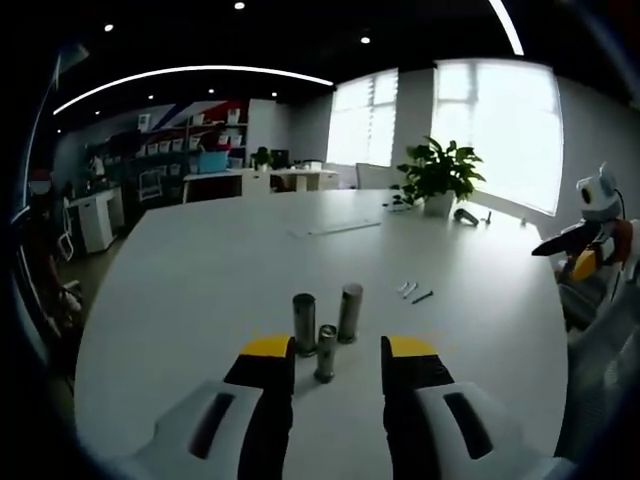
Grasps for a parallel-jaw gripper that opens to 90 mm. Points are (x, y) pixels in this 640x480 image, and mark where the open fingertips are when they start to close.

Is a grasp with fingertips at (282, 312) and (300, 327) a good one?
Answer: No

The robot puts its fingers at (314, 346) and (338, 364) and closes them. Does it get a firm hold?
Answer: Yes

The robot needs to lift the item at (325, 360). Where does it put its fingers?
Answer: [[303, 353], [347, 358]]

